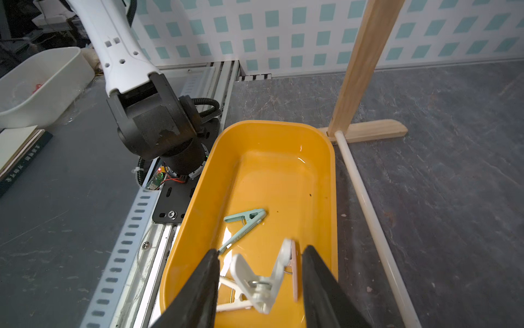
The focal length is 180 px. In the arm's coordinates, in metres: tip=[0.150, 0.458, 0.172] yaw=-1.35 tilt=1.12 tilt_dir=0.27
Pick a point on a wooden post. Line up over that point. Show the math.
Wooden post: pixel (357, 71)
Where the gripper would land: (262, 272)
Offset right in the image ≈ 0.115 m
Offset up in the image ≈ 0.192 m
Image right, in the arm's axes = (cos(yaw), sin(yaw)) = (cos(-1.35), sin(-1.35)) = (0.219, -0.976)
Image up, in the arm's axes = (-sin(yaw), cos(yaw)) = (0.976, 0.219)
Move = offset right · image right + offset up · image up = 0.115 · (0.219, -0.976) + 0.192 · (0.976, 0.219) = (0.213, -0.070) m
Target = tip + move = (0.150, 0.458) + (0.213, -0.070) = (0.363, 0.388) m
Distance to move = √(0.213² + (-0.070)²) = 0.224 m
Lined up to begin with (within 0.02 m)? 0.224 ≥ 0.02, so no
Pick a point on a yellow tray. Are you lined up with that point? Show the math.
Yellow tray: pixel (270, 169)
Where the gripper would land: (262, 272)
Offset right in the image ≈ 0.005 m
Offset up in the image ≈ 0.154 m
Image right, in the arm's axes = (cos(yaw), sin(yaw)) = (cos(-1.35), sin(-1.35)) = (0.219, -0.976)
Image up, in the arm's axes = (-sin(yaw), cos(yaw)) = (0.976, 0.219)
Move = offset right · image right + offset up · image up = 0.005 · (0.219, -0.976) + 0.154 · (0.976, 0.219) = (0.151, 0.029) m
Target = tip + move = (0.150, 0.458) + (0.151, 0.029) = (0.301, 0.487) m
Distance to move = √(0.151² + 0.029²) = 0.154 m
Lined up (within 0.02 m)? 0.154 ≥ 0.02, so no
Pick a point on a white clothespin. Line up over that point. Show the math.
White clothespin: pixel (239, 304)
Where the gripper would land: (262, 272)
Offset right in the image ≈ -0.037 m
Offset up in the image ≈ -0.014 m
Image right, in the arm's axes = (cos(yaw), sin(yaw)) = (cos(-1.35), sin(-1.35)) = (0.219, -0.976)
Image up, in the arm's axes = (-sin(yaw), cos(yaw)) = (0.976, 0.219)
Move = offset right · image right + offset up · image up = -0.037 · (0.219, -0.976) + (-0.014) · (0.976, 0.219) = (-0.022, 0.033) m
Target = tip + move = (0.150, 0.458) + (-0.022, 0.033) = (0.128, 0.491) m
Distance to move = √((-0.022)² + 0.033²) = 0.040 m
Lined up to begin with (within 0.02 m)? 0.040 ≥ 0.02, so no
